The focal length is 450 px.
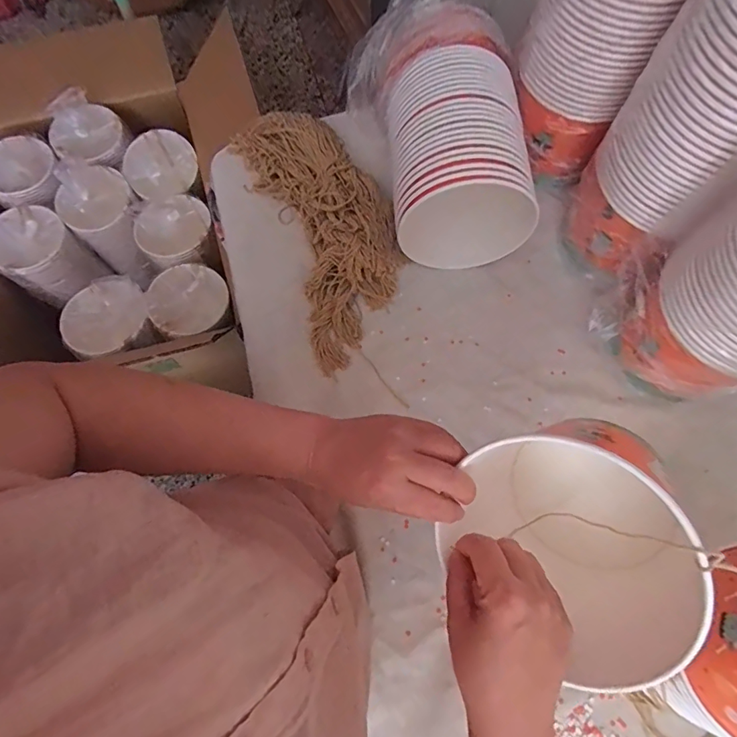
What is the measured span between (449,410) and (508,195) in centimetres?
30.1

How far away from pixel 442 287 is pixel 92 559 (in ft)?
1.685

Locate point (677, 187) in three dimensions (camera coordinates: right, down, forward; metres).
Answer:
(0.293, -0.172, 0.432)

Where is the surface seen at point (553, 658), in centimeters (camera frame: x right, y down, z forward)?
(11.2, 17.6, 27.5)

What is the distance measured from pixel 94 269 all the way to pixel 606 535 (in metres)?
1.142

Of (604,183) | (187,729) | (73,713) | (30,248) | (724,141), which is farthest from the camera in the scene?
(30,248)

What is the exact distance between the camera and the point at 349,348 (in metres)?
0.582

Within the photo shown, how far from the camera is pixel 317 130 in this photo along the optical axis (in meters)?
0.610

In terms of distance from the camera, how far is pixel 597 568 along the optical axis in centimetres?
38.5

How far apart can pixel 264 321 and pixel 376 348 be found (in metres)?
0.152

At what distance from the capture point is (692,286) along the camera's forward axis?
43.4 cm

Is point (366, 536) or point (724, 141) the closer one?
point (724, 141)

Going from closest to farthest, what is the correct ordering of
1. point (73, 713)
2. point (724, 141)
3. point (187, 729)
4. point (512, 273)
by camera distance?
point (73, 713), point (187, 729), point (724, 141), point (512, 273)

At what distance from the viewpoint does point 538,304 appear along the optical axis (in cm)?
60.6

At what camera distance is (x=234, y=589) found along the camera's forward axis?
0.775 feet

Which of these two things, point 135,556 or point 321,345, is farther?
point 321,345

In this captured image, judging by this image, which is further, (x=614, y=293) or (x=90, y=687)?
(x=614, y=293)

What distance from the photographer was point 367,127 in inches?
26.78

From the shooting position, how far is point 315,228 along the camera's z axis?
1.999 feet

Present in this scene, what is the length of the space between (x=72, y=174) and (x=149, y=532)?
104.8 cm

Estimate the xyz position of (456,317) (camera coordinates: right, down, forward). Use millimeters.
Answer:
(117, -68, 602)

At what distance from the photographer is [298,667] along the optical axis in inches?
10.07

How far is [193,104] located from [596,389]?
4.026ft
